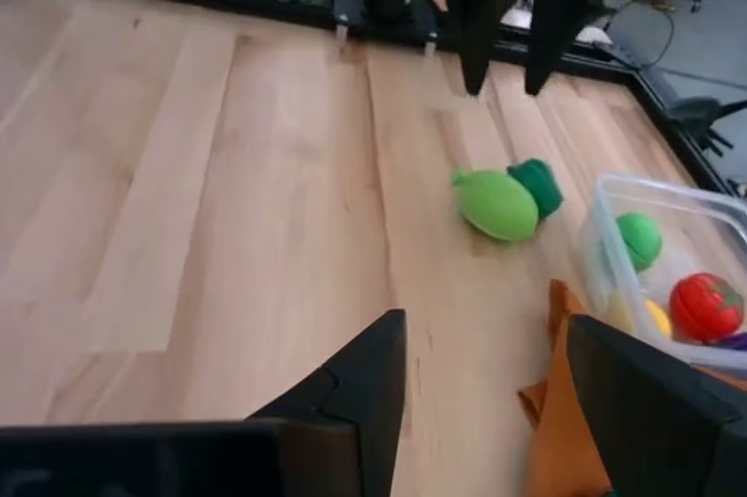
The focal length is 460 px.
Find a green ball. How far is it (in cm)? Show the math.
Pixel: (641, 232)
Edges: (632, 212), (652, 263)
Apparent size = √((652 − 632)² + (263 − 212)²) = 55 px
Real size ≈ 4.5 cm
Depth = focal length × real size ÷ apparent size = 460 × 4.5 ÷ 55 = 37.6 cm
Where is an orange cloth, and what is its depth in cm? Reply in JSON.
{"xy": [566, 469], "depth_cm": 25.1}
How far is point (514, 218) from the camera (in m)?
0.364
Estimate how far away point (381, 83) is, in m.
0.496
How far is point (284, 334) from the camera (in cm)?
28.7
